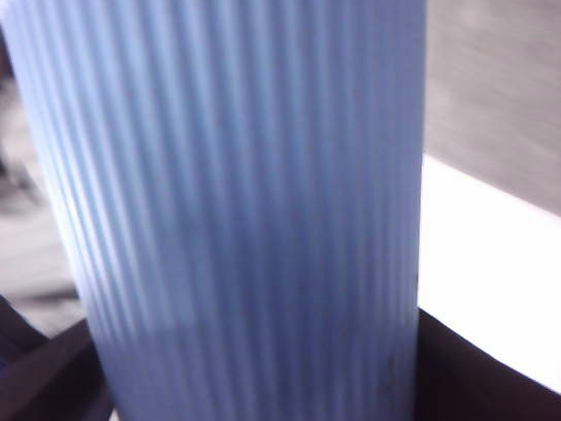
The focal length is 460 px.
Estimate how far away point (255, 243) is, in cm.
6.8
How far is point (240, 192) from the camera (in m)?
0.066
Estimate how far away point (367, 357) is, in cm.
8.0
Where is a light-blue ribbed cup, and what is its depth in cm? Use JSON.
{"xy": [223, 97], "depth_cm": 6.2}
